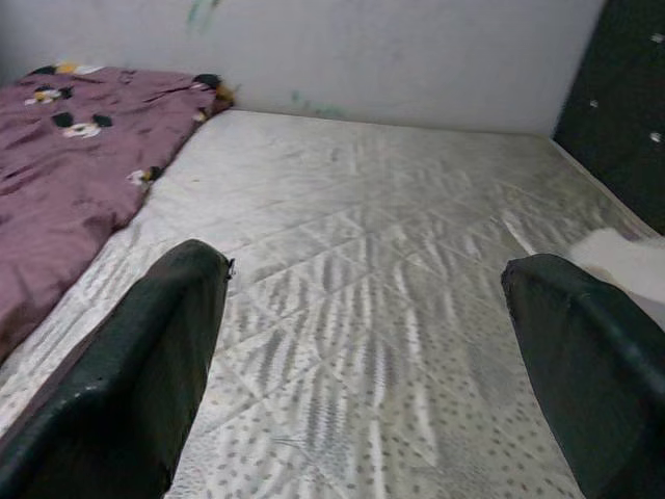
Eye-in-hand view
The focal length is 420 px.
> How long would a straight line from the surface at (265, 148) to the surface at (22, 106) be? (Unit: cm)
65.3
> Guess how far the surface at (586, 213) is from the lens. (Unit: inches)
38.4
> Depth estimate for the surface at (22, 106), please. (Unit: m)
1.121
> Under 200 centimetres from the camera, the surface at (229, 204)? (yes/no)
Yes.
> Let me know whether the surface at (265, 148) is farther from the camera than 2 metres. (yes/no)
No.
